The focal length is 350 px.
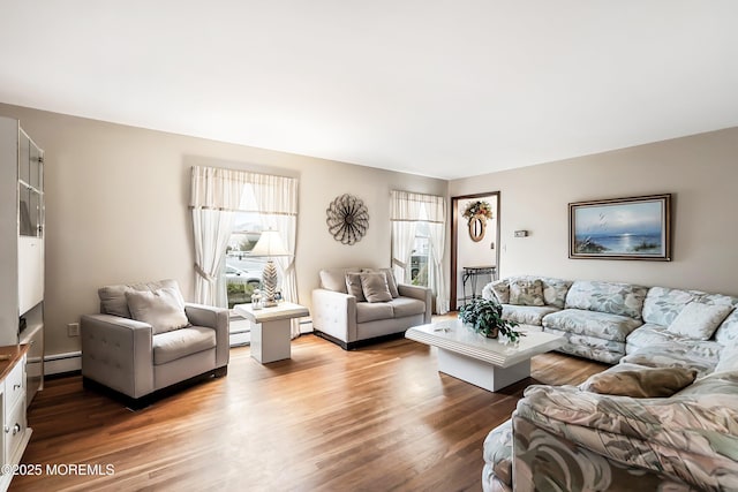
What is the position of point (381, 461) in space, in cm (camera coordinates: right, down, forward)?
(7, 127, 206)

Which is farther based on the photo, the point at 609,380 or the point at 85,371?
the point at 85,371

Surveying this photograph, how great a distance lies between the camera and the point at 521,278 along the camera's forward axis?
16.6 feet

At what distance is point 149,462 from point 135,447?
23 centimetres

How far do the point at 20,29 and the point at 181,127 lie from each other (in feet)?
5.49

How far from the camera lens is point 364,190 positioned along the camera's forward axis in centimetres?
546

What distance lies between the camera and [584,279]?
4.76 meters

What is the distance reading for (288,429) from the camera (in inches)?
94.7

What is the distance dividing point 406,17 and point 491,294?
396 cm

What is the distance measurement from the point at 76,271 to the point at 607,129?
5.50m

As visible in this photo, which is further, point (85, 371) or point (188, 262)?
point (188, 262)

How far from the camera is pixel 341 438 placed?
2.30 metres

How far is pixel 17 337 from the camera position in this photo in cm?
230

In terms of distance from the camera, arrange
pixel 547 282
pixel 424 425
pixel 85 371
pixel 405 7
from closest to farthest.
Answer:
pixel 405 7 → pixel 424 425 → pixel 85 371 → pixel 547 282

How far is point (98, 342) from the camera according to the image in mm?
2855

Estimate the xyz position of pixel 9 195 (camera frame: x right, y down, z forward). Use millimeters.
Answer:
(-2294, -324, 2240)

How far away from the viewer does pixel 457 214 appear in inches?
261

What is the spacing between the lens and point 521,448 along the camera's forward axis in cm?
122

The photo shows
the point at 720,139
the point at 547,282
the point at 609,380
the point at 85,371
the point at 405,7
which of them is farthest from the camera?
the point at 547,282

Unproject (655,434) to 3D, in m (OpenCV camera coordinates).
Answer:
(0.79, 0.52, 0.97)

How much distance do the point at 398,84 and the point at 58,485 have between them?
127 inches

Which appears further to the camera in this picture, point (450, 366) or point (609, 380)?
point (450, 366)

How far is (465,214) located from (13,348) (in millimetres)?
6388
